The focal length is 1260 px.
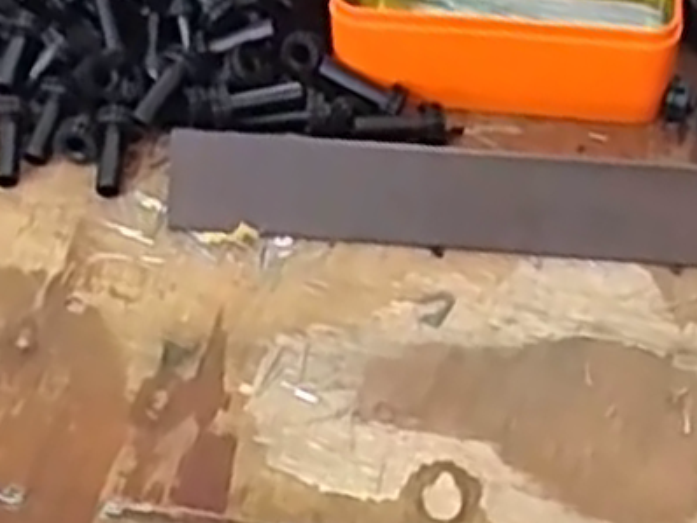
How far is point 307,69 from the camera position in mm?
531

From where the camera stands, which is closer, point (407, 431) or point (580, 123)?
point (407, 431)

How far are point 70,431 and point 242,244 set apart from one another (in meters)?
0.100

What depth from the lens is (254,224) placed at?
1.626ft

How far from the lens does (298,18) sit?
0.547m

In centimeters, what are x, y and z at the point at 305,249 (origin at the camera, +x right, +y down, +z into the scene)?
(-1.7, -0.5, 49.5)

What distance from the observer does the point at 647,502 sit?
0.420 metres

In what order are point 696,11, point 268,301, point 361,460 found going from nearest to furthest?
point 361,460, point 268,301, point 696,11

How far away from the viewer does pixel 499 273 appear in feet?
1.582

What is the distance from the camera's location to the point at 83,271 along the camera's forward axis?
1.618 ft

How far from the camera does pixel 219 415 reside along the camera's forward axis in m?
0.449

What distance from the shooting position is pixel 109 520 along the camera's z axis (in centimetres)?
42.4

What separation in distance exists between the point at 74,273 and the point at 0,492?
97 mm

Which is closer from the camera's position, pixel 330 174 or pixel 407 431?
pixel 407 431

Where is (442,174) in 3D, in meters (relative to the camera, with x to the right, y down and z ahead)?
(0.036, -0.034, 0.487)

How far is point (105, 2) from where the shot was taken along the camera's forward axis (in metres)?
0.550

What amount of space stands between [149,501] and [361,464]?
7.3cm

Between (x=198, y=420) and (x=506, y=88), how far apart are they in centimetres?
19.2

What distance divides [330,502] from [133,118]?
0.188 meters

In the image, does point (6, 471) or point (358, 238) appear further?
point (358, 238)

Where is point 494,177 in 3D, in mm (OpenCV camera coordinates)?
(57, -32, 486)

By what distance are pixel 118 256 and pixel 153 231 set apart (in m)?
0.017

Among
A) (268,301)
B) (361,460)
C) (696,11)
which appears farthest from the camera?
(696,11)
